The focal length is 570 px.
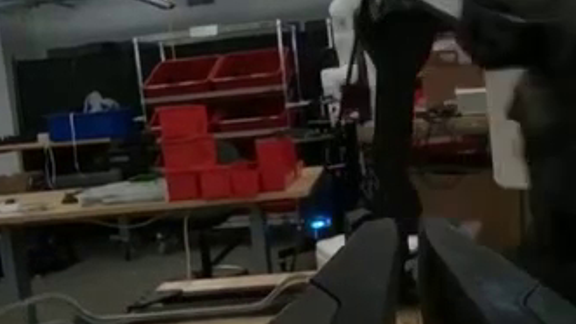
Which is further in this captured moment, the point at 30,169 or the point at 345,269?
the point at 30,169

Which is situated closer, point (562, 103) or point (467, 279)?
point (467, 279)

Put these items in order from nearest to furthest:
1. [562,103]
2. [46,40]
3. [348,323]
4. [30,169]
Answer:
[348,323] → [562,103] → [30,169] → [46,40]

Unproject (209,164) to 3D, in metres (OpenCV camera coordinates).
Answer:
(-0.298, 0.009, 2.284)

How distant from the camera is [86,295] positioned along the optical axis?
3.282m

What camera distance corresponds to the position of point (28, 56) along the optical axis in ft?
16.053

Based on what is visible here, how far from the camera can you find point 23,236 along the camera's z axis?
9.291 feet

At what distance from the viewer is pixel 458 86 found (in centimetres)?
228.0

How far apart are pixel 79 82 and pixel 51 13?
733 mm

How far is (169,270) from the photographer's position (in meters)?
3.500

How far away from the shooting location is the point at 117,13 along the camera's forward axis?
4.872m

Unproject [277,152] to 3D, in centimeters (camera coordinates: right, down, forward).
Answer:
(-3.3, -3.9, 226.8)

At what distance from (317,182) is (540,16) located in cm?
198.7

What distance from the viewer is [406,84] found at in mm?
650

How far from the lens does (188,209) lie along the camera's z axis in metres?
2.220

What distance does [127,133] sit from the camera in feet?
12.163

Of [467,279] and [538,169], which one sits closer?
[467,279]

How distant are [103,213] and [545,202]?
7.061ft

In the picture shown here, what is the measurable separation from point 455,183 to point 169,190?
1125mm

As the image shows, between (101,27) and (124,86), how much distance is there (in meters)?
0.666

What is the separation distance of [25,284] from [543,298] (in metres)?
3.087

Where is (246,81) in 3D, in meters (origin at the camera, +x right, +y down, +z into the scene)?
(-0.254, -0.519, 3.668)

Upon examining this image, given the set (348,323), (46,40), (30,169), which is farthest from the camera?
(46,40)
